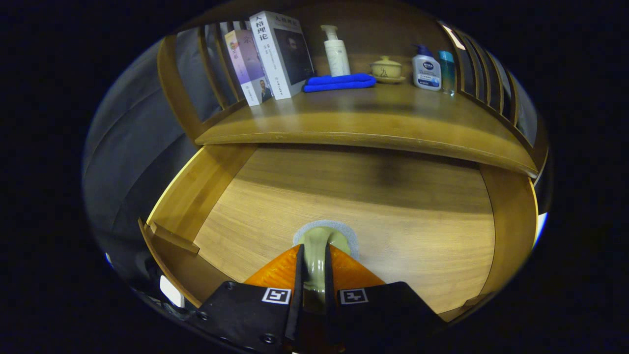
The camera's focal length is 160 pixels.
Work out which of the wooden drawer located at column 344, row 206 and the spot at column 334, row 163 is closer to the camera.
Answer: The wooden drawer located at column 344, row 206.
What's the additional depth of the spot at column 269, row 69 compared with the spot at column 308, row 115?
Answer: 0.028 m.
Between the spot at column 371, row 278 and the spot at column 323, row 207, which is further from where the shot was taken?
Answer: The spot at column 323, row 207.
